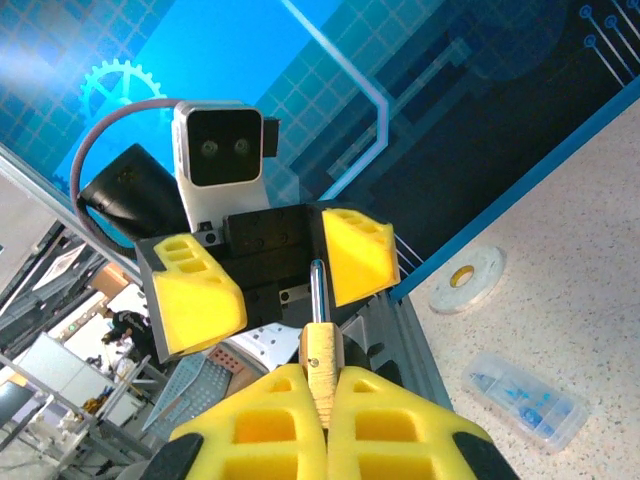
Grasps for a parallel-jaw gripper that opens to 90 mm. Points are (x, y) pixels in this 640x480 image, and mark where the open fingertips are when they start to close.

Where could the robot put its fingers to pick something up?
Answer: [[493, 419], [535, 367]]

